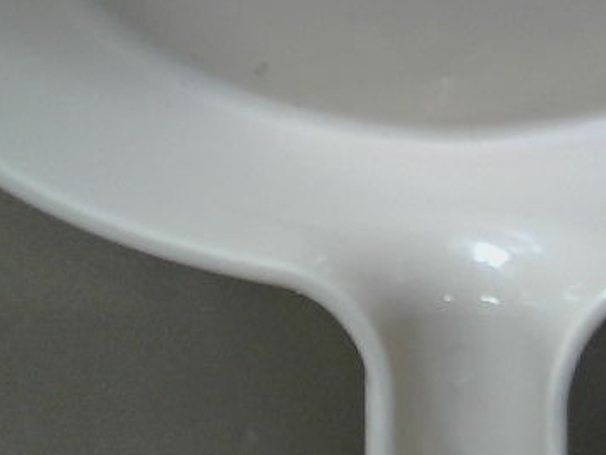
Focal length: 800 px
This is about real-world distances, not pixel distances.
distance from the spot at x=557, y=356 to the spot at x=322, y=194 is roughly 6 cm
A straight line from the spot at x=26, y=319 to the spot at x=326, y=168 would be 9 cm long.
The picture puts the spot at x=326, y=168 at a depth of 17 cm.
